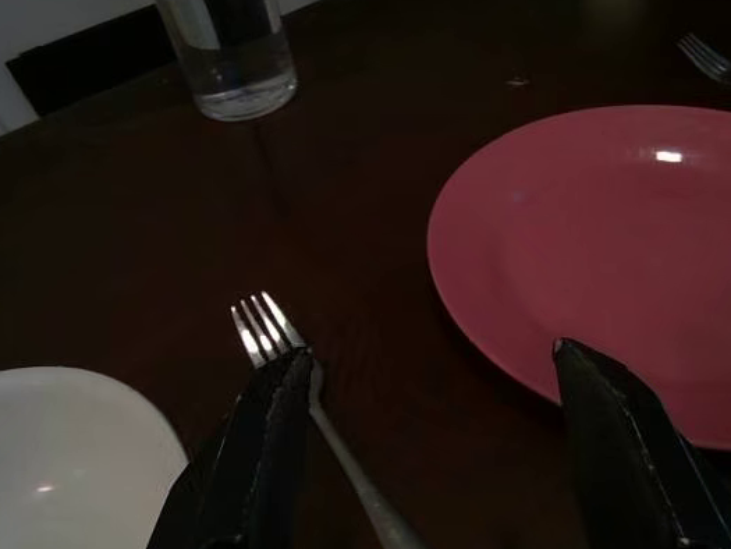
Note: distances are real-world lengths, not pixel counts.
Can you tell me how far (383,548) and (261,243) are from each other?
16.9cm

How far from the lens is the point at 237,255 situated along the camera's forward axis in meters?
0.290

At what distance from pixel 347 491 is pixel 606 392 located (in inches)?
4.92

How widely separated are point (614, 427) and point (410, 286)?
0.178 meters

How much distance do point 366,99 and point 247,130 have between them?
0.273 feet

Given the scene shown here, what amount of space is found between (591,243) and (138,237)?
9.33 inches

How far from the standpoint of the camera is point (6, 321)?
11.21 inches

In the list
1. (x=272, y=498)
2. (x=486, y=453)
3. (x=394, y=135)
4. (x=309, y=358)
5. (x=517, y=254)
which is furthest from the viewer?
(x=394, y=135)

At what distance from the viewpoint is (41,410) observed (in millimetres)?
188

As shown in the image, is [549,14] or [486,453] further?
[549,14]

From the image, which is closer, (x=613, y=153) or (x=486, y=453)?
(x=486, y=453)

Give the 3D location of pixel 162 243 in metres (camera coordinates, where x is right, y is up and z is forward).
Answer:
(-0.110, 0.017, 0.310)

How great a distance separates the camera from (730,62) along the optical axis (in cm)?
33.9

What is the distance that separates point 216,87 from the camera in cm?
37.7

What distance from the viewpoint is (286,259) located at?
0.922ft

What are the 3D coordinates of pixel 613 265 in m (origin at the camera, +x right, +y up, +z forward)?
(0.106, 0.004, 0.237)

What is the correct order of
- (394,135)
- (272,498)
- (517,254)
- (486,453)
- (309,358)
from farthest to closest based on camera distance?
(394,135)
(517,254)
(486,453)
(309,358)
(272,498)

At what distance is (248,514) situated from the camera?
6.6 cm

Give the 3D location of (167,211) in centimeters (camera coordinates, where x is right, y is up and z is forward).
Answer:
(-11.4, 3.7, 33.2)

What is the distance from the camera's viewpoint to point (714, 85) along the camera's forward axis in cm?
32.6

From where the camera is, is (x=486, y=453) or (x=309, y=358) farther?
(x=486, y=453)

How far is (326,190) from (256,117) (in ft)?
0.358

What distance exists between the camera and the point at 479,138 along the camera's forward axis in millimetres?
331
